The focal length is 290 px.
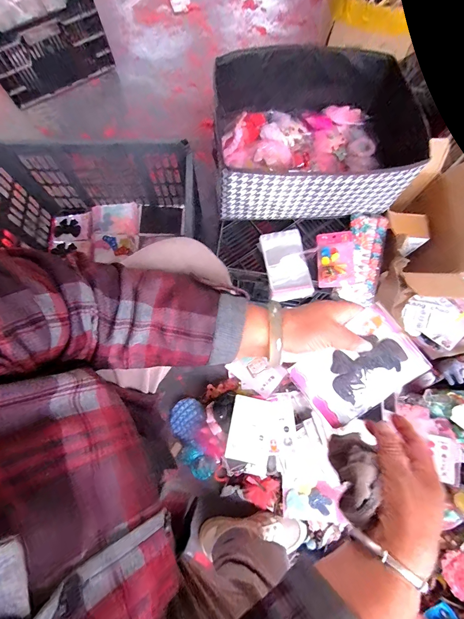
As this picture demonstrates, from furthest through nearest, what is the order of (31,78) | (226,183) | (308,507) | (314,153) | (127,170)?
(31,78) → (127,170) → (314,153) → (308,507) → (226,183)

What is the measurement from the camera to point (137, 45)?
3.776 feet

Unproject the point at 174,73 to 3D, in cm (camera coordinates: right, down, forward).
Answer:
(-23.8, -98.6, 119.4)

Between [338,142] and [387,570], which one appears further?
[338,142]

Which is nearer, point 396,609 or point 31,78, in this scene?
point 396,609

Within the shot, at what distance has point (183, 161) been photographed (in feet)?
2.320

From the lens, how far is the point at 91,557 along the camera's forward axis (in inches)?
7.27

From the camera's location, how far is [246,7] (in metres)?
1.219

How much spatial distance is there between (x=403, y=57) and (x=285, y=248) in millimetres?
809

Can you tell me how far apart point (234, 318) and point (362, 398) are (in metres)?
0.177

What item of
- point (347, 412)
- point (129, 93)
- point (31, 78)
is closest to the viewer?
point (347, 412)

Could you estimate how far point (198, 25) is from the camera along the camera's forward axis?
121.6 cm

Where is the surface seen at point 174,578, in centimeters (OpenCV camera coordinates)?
(-4.6, 21.4, 22.9)

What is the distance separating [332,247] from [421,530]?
0.549 metres

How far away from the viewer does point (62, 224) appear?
2.928 feet

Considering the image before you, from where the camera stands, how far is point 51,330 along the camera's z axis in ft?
0.751

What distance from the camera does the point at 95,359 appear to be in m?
0.298

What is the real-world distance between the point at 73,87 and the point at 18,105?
21.0cm

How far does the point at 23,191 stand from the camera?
30.20 inches

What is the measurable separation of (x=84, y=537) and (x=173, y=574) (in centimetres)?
9.0

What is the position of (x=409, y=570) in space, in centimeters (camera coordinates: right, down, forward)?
(14.3, 21.0, 23.1)

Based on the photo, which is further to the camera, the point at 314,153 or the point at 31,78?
the point at 31,78

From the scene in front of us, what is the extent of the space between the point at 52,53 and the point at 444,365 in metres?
1.571
